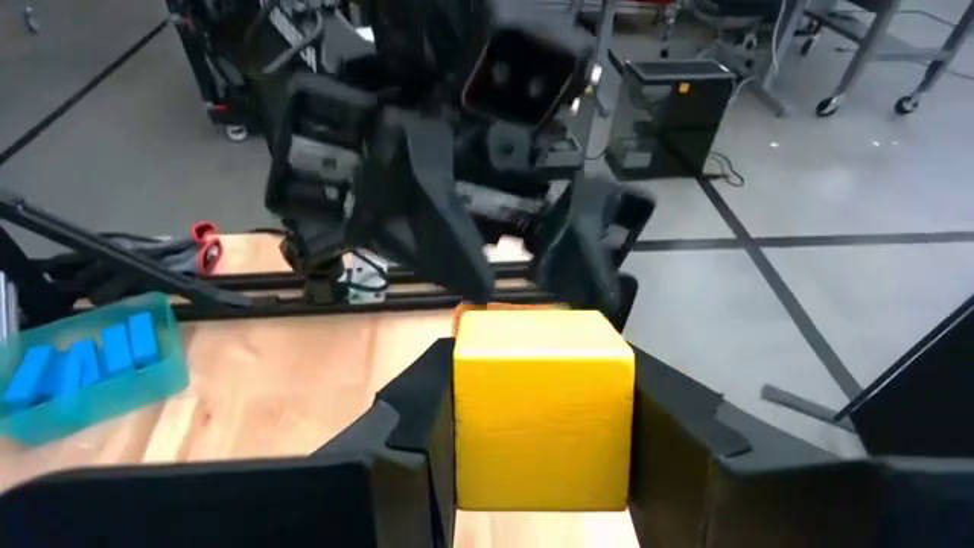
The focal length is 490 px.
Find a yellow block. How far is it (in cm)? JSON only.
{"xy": [542, 360], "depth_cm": 8.5}
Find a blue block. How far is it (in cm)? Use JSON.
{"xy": [146, 356], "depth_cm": 58.4}
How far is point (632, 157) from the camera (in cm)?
244.9
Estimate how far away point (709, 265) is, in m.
2.073
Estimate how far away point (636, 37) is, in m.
3.883
